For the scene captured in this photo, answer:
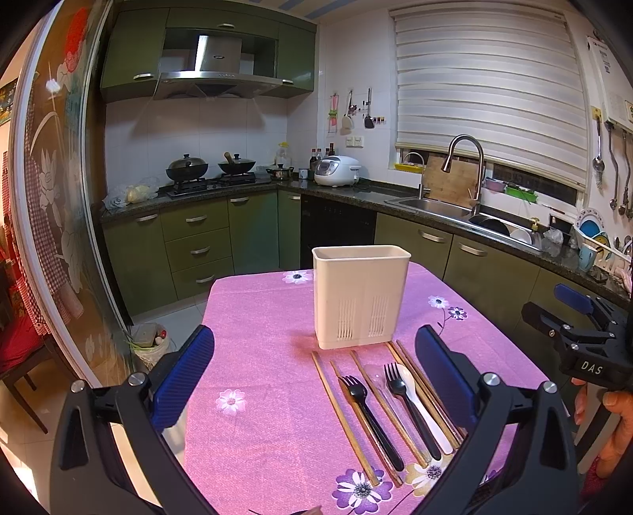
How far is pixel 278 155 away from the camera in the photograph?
2.242 metres

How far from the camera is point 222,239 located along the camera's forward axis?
1622 mm

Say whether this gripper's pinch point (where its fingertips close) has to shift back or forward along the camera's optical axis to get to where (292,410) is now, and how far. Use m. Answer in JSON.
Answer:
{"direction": "forward", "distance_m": 0.148}

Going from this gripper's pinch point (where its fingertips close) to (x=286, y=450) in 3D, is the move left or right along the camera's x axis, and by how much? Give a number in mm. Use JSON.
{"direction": "left", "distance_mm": 33}

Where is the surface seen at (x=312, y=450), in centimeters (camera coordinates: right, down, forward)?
(-0.2, 22.5, 22.4)

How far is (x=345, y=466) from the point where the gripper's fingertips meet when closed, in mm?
217

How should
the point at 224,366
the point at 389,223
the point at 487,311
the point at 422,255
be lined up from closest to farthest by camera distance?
the point at 224,366
the point at 487,311
the point at 422,255
the point at 389,223

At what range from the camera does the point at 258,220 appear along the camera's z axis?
5.775ft

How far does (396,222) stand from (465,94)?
1063mm

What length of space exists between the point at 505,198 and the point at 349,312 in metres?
1.353

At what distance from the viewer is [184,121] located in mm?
1559

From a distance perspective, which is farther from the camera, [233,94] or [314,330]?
[233,94]

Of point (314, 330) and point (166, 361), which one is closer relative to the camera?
point (166, 361)

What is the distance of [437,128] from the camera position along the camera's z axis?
1.321m

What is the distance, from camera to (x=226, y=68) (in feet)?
4.369

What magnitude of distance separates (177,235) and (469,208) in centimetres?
179.6

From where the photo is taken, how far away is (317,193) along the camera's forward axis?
1.458 meters

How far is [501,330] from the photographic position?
30.27 inches

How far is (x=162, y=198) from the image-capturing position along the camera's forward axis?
1.353m

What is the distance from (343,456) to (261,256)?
69.37 inches

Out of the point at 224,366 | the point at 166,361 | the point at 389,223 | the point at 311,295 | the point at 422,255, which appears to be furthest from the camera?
the point at 389,223

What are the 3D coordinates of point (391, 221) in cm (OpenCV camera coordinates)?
(37.0, -18.5, 111.4)

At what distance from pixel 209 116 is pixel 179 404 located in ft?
7.313

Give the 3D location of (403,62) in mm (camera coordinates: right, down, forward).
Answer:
(671, -1482, 1287)

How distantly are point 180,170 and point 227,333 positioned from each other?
1.445 m

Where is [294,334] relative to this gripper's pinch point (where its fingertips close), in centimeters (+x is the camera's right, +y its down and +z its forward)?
(-3.6, 9.8, 29.0)

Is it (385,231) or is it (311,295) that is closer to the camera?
(311,295)
